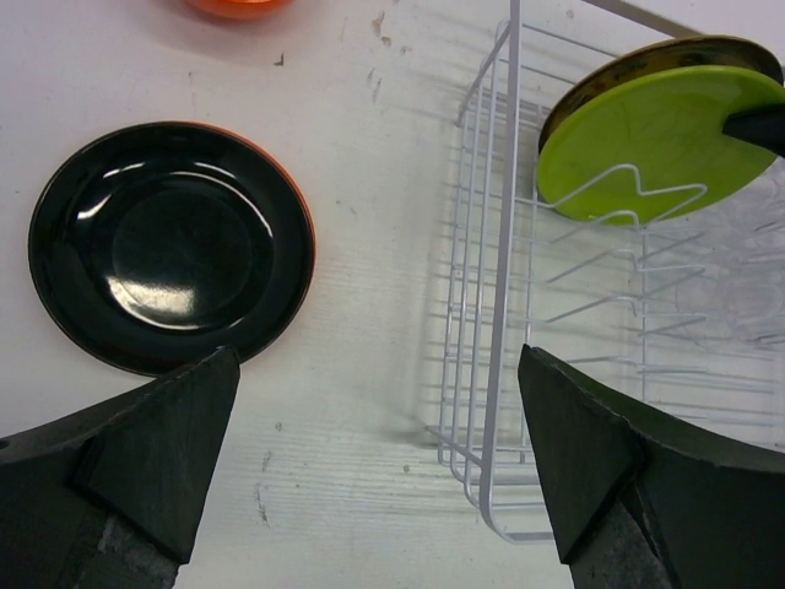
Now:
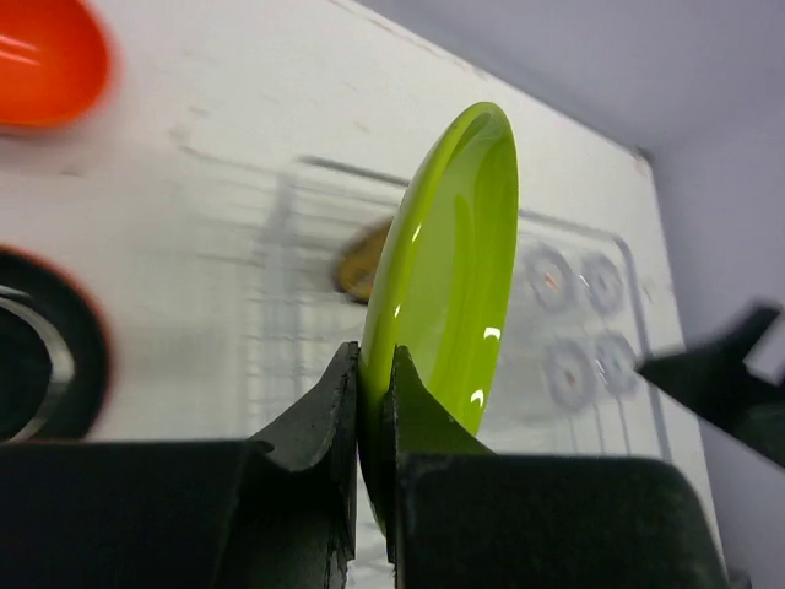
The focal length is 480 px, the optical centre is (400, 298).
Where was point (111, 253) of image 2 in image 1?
[315, 145]
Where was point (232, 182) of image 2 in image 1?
[431, 74]
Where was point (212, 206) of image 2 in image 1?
[411, 100]
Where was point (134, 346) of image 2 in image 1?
[333, 240]
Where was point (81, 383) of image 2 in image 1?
[289, 269]
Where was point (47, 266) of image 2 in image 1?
[263, 152]
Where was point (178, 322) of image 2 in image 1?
[374, 219]
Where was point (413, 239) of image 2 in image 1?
moved
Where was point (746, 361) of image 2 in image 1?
out of view
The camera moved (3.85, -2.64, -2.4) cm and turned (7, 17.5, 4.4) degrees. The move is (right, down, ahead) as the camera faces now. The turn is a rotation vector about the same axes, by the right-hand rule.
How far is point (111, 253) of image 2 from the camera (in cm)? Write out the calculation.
Same point in image 1: (315, 145)
Lens distortion: small
Corrected for the turn = (315, 145) rotated by (-7, -17.5, -4.4) degrees = (145, 208)
Shift in y = 208 - 253 = -45 px
Pixels from centre = 208 - 298 = -90 px
Depth = (focal length × move down - pixels from centre × move ahead) / shift = (480 × (-2.64) - (-90) × (-2.4)) / (-45) = (-1267.2 - 216) / (-45) = -1483.2 / (-45) = 33.0 cm
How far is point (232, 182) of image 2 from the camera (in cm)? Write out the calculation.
Same point in image 1: (431, 74)
Lens distortion: small
Corrected for the turn = (431, 74) rotated by (-7, -17.5, -4.4) degrees = (269, 140)
Shift in y = 140 - 182 = -42 px
Pixels from centre = 140 - 298 = -158 px
Depth = (focal length × move down - pixels from centre × move ahead) / shift = (480 × (-2.64) - (-158) × (-2.4)) / (-42) = (-1267.2 - 379.2) / (-42) = -1646.4 / (-42) = 39.2 cm
